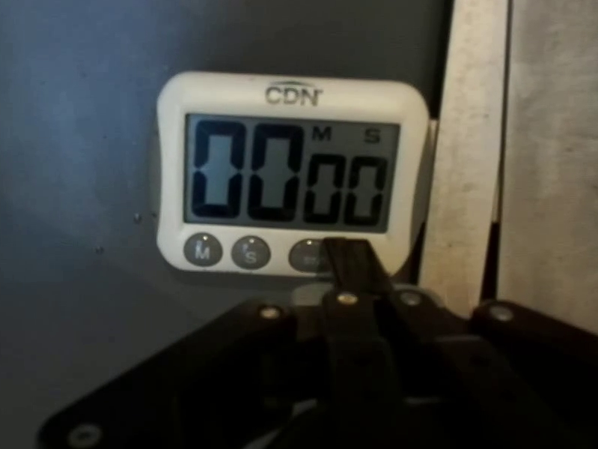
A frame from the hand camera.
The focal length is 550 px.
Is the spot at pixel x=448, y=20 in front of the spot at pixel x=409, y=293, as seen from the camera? Nope
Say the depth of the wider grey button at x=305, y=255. About 172 millimetres
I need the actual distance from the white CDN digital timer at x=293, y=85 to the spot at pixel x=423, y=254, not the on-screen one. About 75 millimetres
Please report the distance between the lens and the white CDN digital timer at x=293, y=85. About 157 millimetres
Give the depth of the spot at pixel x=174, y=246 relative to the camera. About 168 millimetres
